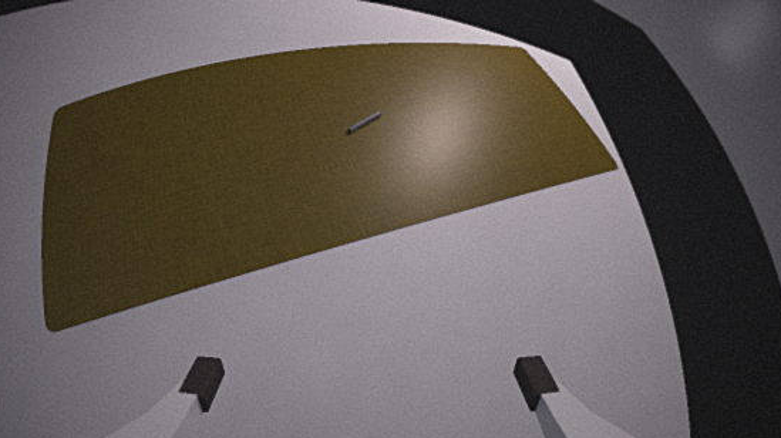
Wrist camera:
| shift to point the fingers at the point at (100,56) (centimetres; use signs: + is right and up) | [-27.5, +15.1] |
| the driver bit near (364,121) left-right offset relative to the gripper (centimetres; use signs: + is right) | -0.3 |
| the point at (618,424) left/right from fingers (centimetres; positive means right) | +19.7 |
